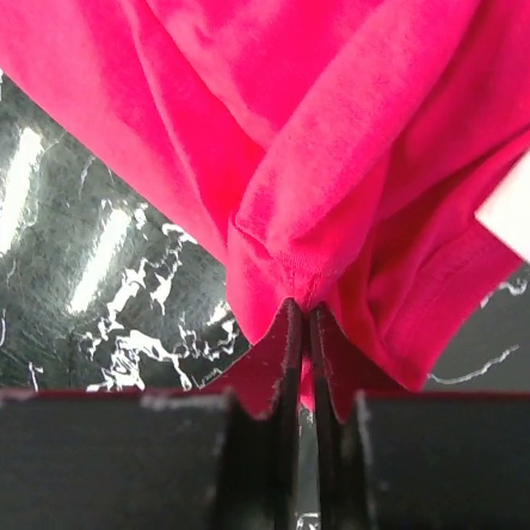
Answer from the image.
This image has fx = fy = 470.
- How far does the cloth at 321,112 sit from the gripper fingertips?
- 6.1 centimeters
